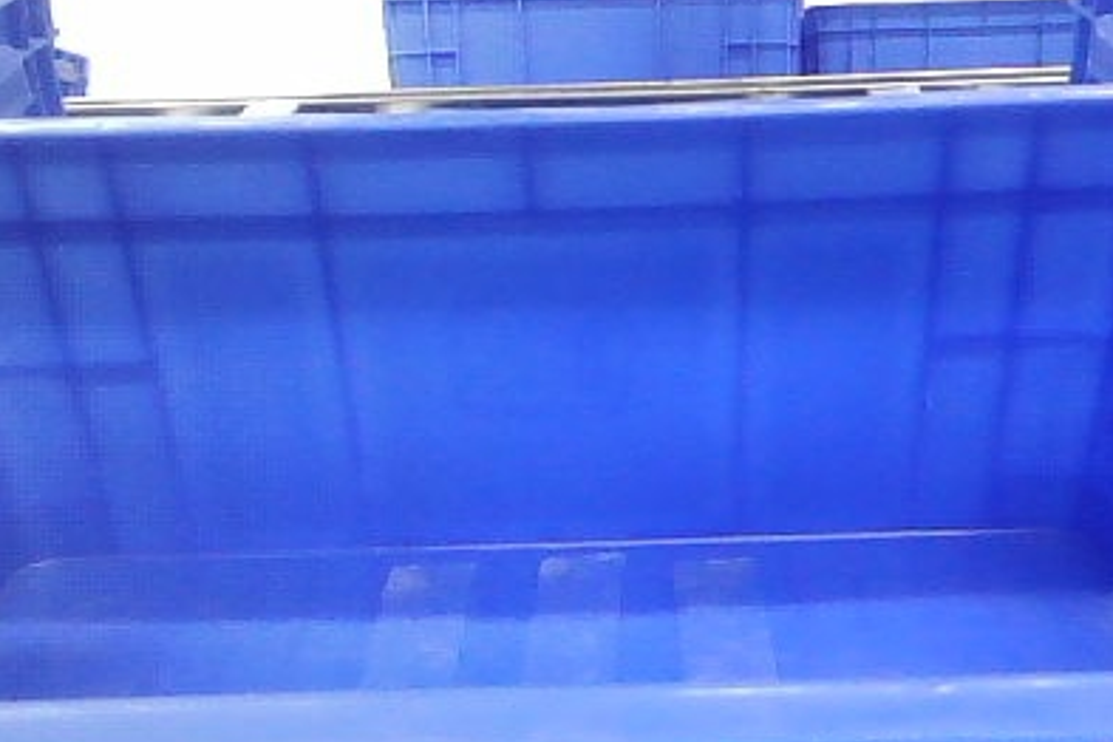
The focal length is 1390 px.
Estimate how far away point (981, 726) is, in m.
0.173
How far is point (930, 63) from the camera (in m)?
1.721
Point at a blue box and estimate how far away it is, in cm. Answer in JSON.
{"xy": [681, 15], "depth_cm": 142.3}
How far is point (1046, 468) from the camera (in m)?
0.503
